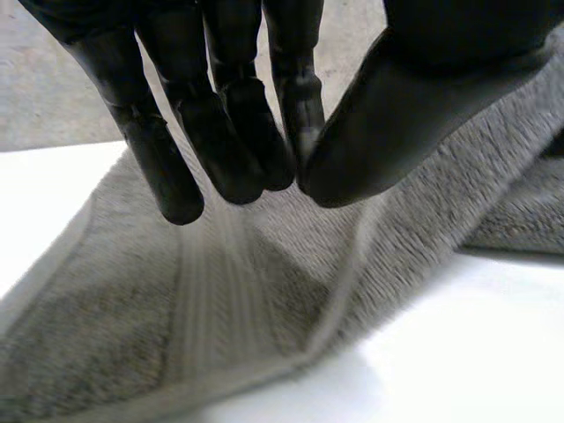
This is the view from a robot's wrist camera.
Query: From this vantage point, how far off is the point at (59,159)?
Options: 1.506 meters | 0.851 meters | 0.481 meters
Result: 0.481 meters
Query: Looking at this photo, what's the depth of the point at (72,142)?
Options: 3.251 meters | 1.808 meters | 0.559 meters | 1.005 meters
Result: 0.559 meters
Query: What's the length of the vector from the point at (19,125) to the point at (59,159)?
Options: 0.109 meters | 0.067 meters
Result: 0.109 meters
